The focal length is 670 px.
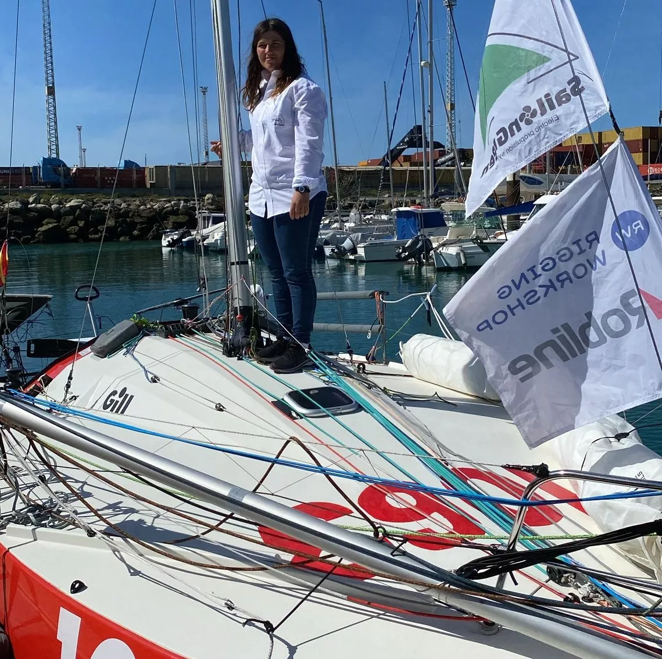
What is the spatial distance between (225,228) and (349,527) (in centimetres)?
271

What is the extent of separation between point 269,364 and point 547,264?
1862 millimetres

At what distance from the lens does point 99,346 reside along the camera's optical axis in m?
4.34

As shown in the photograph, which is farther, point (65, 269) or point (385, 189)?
point (385, 189)

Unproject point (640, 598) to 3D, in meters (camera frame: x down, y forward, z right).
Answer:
(0.83, 2.05, 0.96)

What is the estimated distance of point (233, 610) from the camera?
209cm

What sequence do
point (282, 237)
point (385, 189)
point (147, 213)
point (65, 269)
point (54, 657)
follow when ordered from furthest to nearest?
point (385, 189) > point (147, 213) > point (65, 269) > point (282, 237) > point (54, 657)

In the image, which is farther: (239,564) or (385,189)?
(385,189)

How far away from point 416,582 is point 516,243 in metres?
1.23

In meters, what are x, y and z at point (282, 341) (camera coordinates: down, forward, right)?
(0.07, 3.91, -0.28)

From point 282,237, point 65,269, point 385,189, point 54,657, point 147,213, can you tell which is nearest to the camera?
point 54,657

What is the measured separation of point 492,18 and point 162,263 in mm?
30064

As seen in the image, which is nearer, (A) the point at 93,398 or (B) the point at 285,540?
(B) the point at 285,540

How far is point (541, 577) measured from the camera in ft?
7.09

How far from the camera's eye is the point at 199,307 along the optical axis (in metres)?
5.39

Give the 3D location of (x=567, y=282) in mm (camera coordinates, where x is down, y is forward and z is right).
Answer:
(-167, 2391, 850)

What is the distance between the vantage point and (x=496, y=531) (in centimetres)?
246

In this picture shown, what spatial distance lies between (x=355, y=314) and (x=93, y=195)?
1748 inches

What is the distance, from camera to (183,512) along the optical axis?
270 cm

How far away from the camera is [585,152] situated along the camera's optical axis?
39344 millimetres

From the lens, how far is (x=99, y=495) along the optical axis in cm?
286

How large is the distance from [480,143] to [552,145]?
0.48 m

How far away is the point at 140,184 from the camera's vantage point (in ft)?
193
